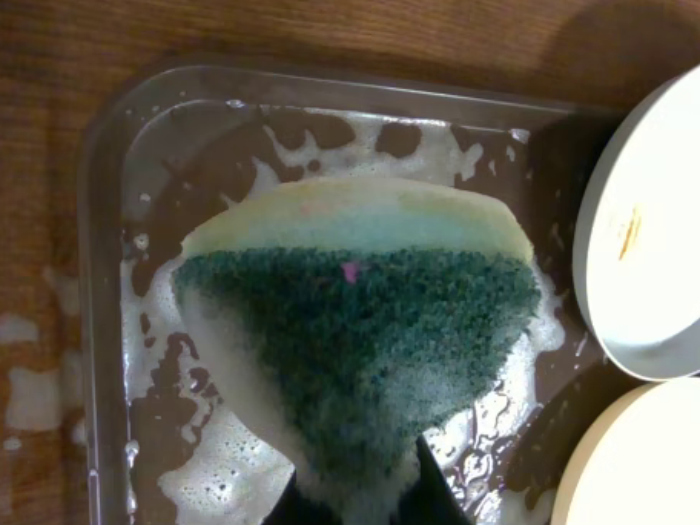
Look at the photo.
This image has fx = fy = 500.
**Question:** How far back from the lens is the spot at (496, 91)?
**Answer:** about 24.5 cm

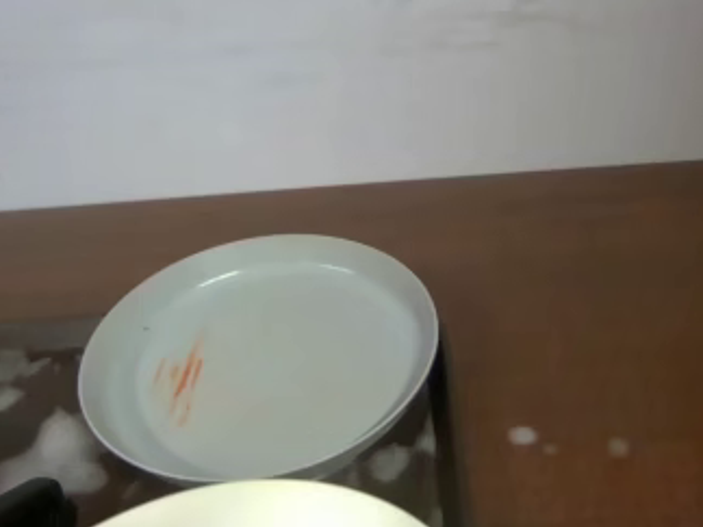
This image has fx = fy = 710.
**Question:** How far back from the lens is the spot at (231, 113)?
**Answer:** about 60.3 cm

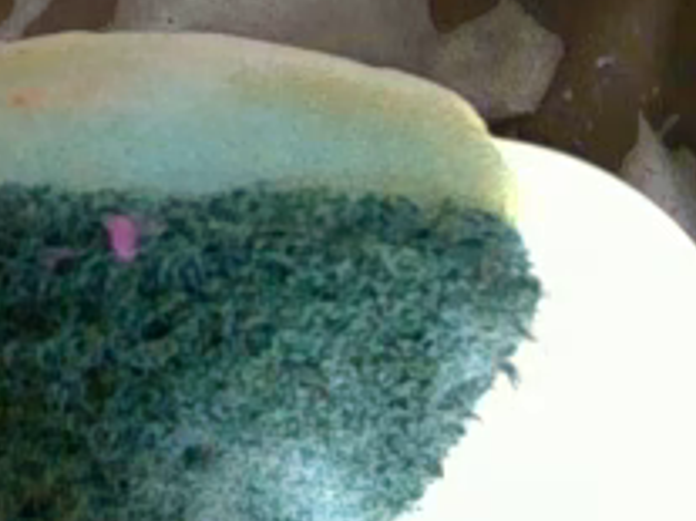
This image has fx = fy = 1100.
**Question:** How far back from the lens is the spot at (206, 260)?
**Answer:** about 7.2 cm

